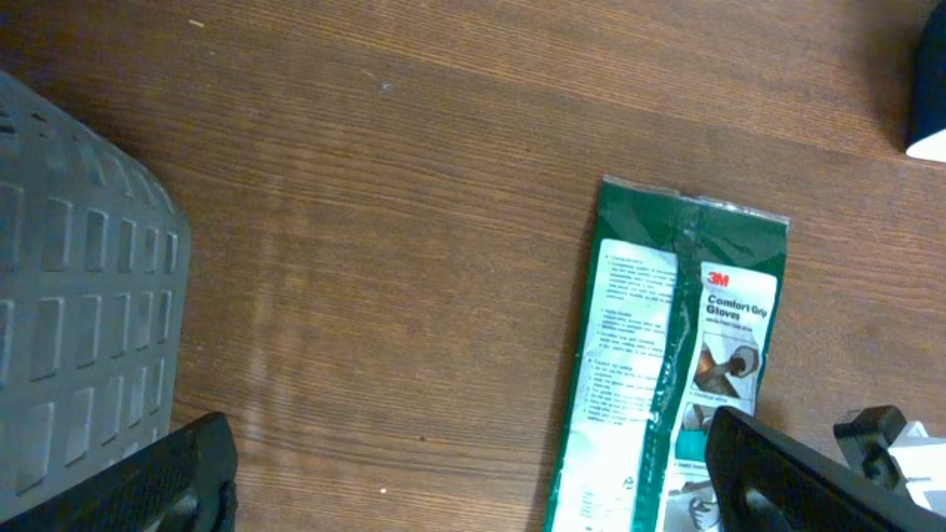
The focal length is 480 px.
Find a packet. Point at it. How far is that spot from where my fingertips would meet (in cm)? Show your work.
Where the fingertips would meet: pixel (469, 436), depth ≈ 9.5 cm
Packet: pixel (688, 251), depth ≈ 32.6 cm
Ahead = object depth − fingertip depth = 32.6 − 9.5 = 23.1 cm
Right of the fingertips ≈ 14.7 cm
Down from the fingertips ≈ -4.4 cm
Straight-line distance = √(ahead² + right² + down²) = √(23.1² + 14.7² + (-4.4)²) = 27.7 cm
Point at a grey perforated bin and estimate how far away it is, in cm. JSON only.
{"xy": [93, 223], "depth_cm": 19.8}
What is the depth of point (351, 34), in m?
0.322
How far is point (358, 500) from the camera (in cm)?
30.9
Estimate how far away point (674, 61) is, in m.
0.342
